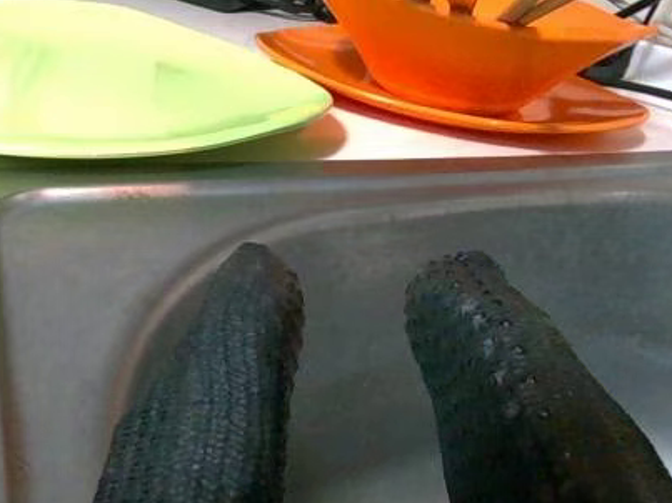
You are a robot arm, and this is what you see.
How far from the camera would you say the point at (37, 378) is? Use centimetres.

14.1

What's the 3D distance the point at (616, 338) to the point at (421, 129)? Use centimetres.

14.1

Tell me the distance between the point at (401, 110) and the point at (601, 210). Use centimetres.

10.5

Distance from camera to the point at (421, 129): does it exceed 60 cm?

no

